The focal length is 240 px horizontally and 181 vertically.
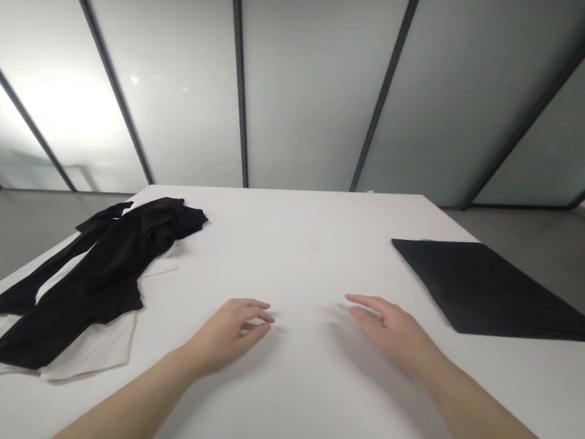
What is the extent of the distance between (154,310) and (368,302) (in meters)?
0.41

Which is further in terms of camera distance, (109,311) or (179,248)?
(179,248)

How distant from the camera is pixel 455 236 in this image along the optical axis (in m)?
0.82

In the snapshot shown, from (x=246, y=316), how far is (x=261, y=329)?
0.04 meters

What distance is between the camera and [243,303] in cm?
42.2

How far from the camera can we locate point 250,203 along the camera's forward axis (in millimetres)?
939

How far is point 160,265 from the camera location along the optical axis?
56.2cm

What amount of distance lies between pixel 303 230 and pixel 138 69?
79.56 inches

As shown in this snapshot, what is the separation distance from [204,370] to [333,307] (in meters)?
0.28

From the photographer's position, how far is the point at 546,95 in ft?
6.41

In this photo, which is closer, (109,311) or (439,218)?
(109,311)

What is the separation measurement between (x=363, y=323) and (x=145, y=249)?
0.51 meters

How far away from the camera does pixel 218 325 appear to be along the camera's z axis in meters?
0.36

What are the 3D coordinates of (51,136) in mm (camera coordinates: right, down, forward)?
(-2335, -1076, 1855)

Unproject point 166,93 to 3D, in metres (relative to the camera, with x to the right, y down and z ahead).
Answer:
(-0.970, -1.290, 1.617)

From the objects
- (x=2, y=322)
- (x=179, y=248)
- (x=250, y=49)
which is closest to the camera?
(x=2, y=322)

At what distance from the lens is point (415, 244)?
749 millimetres

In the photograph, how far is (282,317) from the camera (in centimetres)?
47.6

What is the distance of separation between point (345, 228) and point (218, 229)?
403 mm

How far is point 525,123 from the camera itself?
2.13 metres

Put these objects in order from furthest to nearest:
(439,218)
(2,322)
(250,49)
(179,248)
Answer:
(250,49)
(439,218)
(179,248)
(2,322)

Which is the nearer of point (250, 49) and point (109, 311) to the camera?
point (109, 311)

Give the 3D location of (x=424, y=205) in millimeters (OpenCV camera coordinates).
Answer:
(497, -78, 1031)
